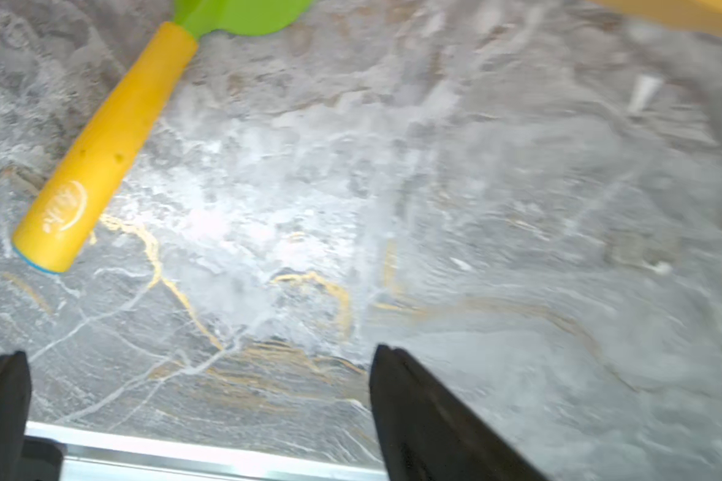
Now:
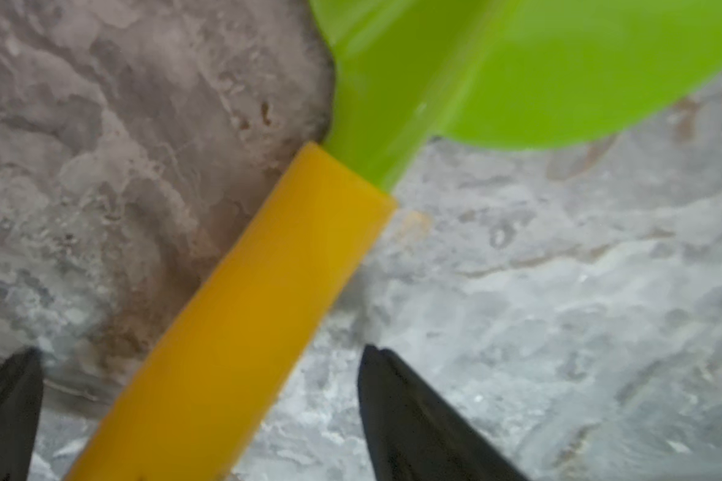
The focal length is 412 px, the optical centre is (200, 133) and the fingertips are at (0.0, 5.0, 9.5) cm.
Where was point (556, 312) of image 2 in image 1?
[329, 141]
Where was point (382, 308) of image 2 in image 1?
[233, 138]
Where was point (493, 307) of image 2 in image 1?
[292, 138]
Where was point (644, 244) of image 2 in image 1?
[356, 94]
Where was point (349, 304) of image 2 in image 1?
[214, 135]
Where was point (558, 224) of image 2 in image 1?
[306, 82]
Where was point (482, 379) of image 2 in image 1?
[306, 195]
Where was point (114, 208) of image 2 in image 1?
[94, 76]
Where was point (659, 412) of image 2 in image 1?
[431, 228]
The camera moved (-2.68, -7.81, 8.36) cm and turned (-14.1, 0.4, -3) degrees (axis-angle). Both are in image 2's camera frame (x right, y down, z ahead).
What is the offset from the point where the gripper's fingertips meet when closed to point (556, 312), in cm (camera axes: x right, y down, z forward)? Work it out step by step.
Same point in image 1: (329, 141)
Lens distortion: small
Without the rotation = (329, 141) rotated by (14.1, -0.4, 3) degrees = (331, 45)
Parallax in y = 45 - 312 = -267 px
Pixels from centre = 45 - 133 = -88 px
Depth = (focal length * move down - pixels from centre * move ahead) / parallax = (412 * (-7.81) - (-88) * 8.36) / (-267) = (-3217.72 - (-735.68)) / (-267) = -2482.04 / (-267) = 9.3 cm
Right of the camera ≈ 8.1 cm
Down from the camera ≈ 3.8 cm
Offset = (right, down, depth) - fingertips = (8.1, 3.8, 9.3) - (0.0, 5.0, 9.5) = (8.1, -1.2, -0.2) cm
Between the fingers? no
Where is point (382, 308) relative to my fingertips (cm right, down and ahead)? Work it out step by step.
Same point in image 1: (233, 138)
Lens distortion: small
Without the rotation = (233, 138) rotated by (14.1, -0.4, 3) degrees = (233, 37)
Parallax in y = 37 - 308 = -271 px
Pixels from centre = 37 - 133 = -96 px
Depth = (focal length * move down - pixels from centre * move ahead) / parallax = (412 * (-7.81) - (-96) * 8.36) / (-271) = (-3217.72 - (-802.56)) / (-271) = -2415.16 / (-271) = 8.9 cm
Right of the camera ≈ 4.0 cm
Down from the camera ≈ 3.6 cm
Offset = (right, down, depth) - fingertips = (4.0, 3.6, 8.9) - (0.0, 5.0, 9.5) = (4.0, -1.4, -0.6) cm
Between the fingers? maybe
